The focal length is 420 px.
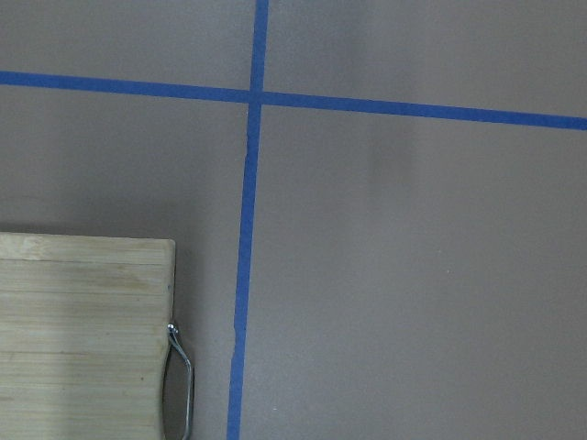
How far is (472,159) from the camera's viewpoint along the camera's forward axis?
1.160 ft

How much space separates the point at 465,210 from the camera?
13.90 inches

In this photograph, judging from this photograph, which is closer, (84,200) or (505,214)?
(84,200)

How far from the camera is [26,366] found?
0.309m

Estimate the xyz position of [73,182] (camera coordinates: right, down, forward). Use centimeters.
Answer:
(-17.2, -2.8, 32.9)

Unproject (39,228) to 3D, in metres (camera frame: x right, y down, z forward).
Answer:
(-0.197, 0.008, 0.327)

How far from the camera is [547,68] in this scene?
1.176ft

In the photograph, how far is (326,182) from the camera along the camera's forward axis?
345 mm

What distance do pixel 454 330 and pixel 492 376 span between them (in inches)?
2.03

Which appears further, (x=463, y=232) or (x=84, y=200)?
(x=463, y=232)

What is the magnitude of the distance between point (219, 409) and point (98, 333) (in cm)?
11.1

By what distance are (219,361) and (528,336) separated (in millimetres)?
258

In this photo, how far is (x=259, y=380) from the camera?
1.116 ft

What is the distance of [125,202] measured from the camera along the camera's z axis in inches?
13.08

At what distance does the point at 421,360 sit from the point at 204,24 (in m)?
0.325

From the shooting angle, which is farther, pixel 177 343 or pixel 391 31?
pixel 391 31

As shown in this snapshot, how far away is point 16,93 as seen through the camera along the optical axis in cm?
32.6

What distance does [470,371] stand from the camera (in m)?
0.354

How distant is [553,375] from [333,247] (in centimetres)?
21.9

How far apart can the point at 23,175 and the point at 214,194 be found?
0.480 ft

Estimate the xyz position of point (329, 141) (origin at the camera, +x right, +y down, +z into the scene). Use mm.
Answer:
(28, -63, 345)
